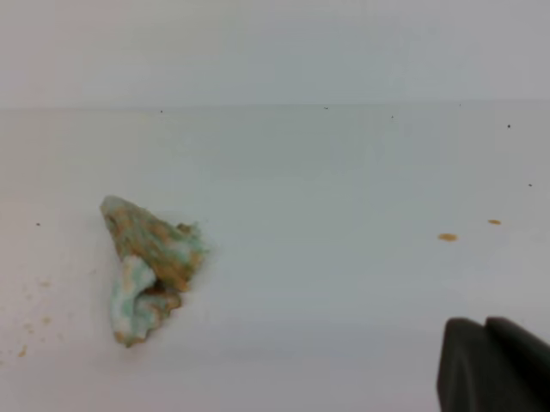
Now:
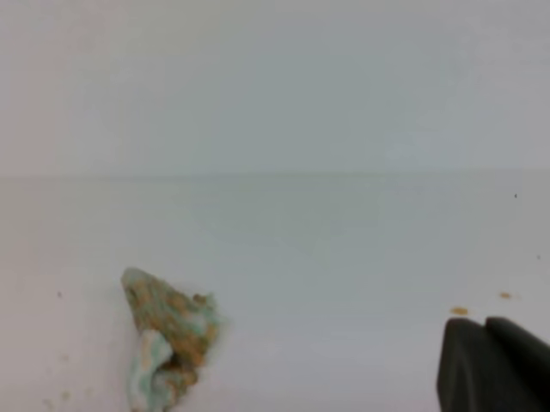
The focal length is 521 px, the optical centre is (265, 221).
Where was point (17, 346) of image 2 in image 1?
out of view
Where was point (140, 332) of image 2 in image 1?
[121, 258]
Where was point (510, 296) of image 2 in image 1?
[499, 223]
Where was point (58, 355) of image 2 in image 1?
[37, 282]
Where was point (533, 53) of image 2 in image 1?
out of view
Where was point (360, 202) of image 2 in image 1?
[350, 131]
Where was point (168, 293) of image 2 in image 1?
[149, 219]
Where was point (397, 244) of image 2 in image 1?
[387, 173]
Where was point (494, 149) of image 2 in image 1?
[489, 77]
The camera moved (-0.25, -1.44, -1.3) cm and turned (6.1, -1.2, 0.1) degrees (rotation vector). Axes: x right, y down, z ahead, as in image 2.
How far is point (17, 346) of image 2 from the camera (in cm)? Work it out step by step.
In image 1: out of view, so can't triangulate
Estimated depth ≈ 37.9 cm
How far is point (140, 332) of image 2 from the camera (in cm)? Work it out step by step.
In image 1: (121, 258)
Lens distortion: small
Without the rotation = (121, 258) rotated by (-6.1, 1.2, -0.1) degrees = (131, 314)
Shift in y = 314 − 332 = -18 px
Pixels from centre = 314 − 221 = 93 px
Depth = (focal length × move down − pixels from centre × move ahead) / shift = (521 × (-1.44) − 93 × (-1.3)) / (-18) = (-750.24 − (-120.9)) / (-18) = -629.34 / (-18) = 35.0 cm
